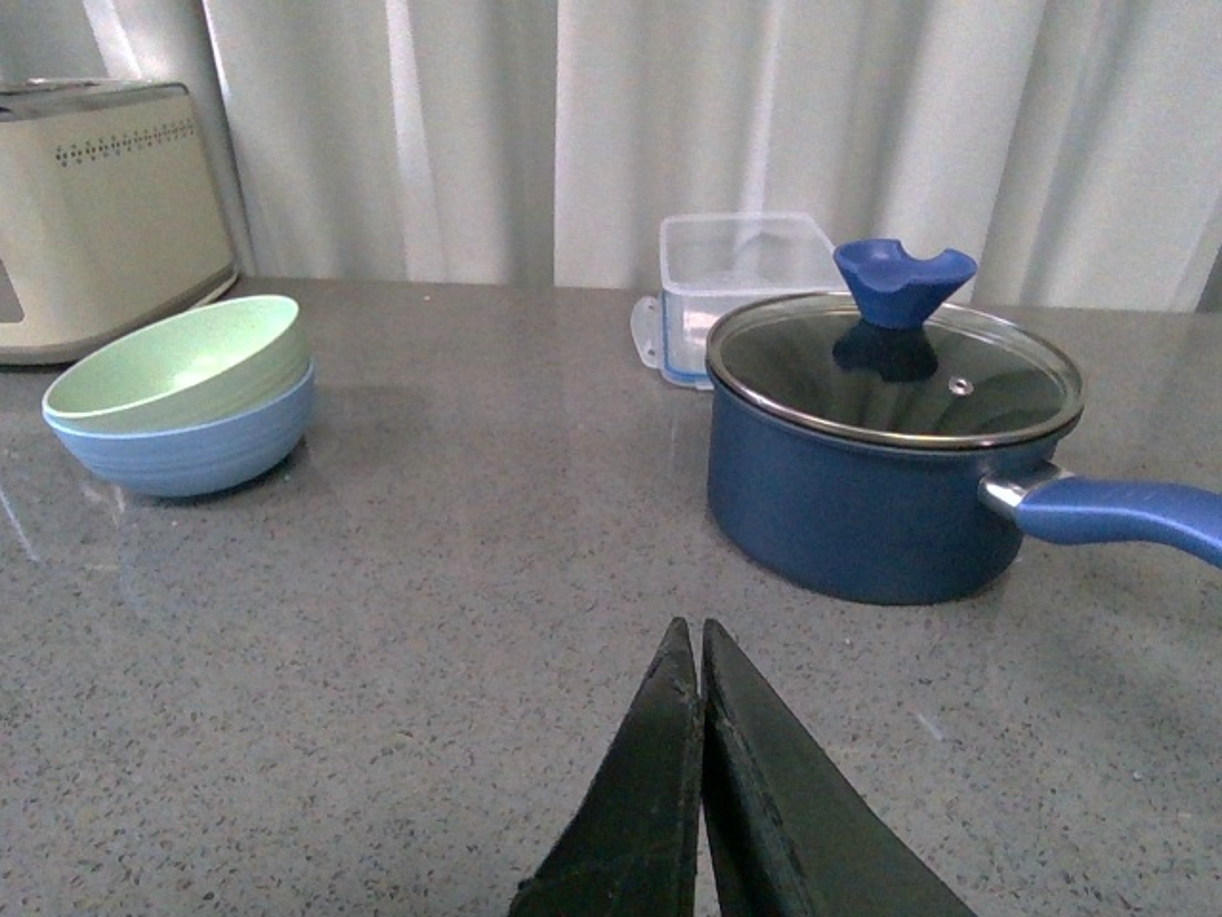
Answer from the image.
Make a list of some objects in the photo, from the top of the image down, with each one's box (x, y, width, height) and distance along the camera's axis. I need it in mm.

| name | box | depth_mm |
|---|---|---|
| white curtain | [0, 0, 1222, 311] | 666 |
| beige toaster | [0, 80, 237, 285] | 583 |
| clear plastic container | [632, 212, 214, 176] | 727 |
| blue pot | [706, 241, 516, 363] | 302 |
| light green bowl | [42, 296, 267, 138] | 480 |
| light blue bowl | [44, 361, 271, 136] | 393 |

